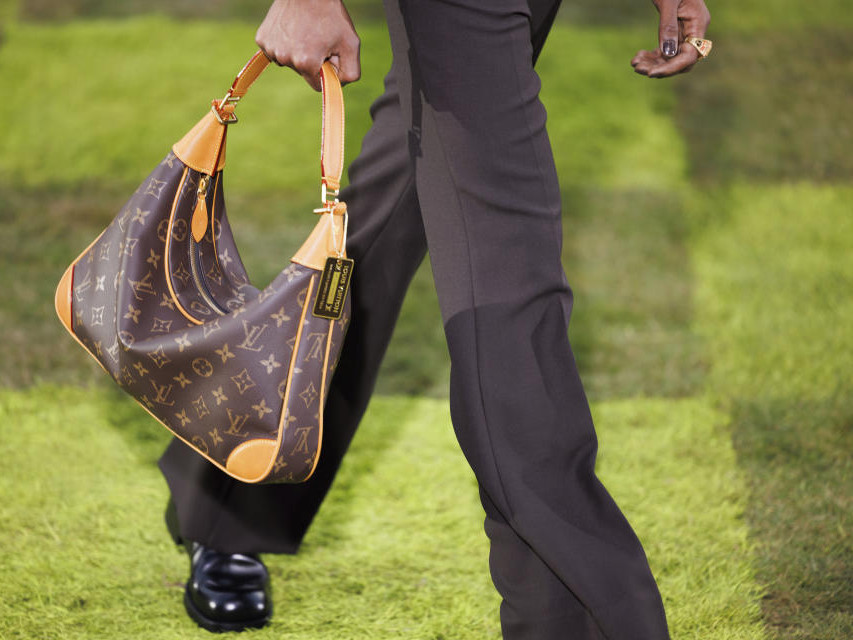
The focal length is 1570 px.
**Question:** Tell me if the handbag @ (214, 307) is wider than 0.2 metres.
**Answer:** Yes.

**Question:** What's the z-distance of the trouser leg @ (352, 379) from the camera, in meters?
**Answer:** The range from the camera to the trouser leg @ (352, 379) is 1.72 metres.

**Question:** How far does the leather luggage tag @ (333, 288) lie from the point of view of this shot, in meters?
**Answer:** In this image, the depth of the leather luggage tag @ (333, 288) is roughly 1.44 metres.

**Question:** Would you mind estimating how wide the leather luggage tag @ (333, 288) is, in meters?
**Answer:** From the image, the width of the leather luggage tag @ (333, 288) is estimated at 0.03 metres.

**Question:** Determine whether the black leather loafer @ (227, 591) is wider than 0.056 metres.
**Answer:** Yes.

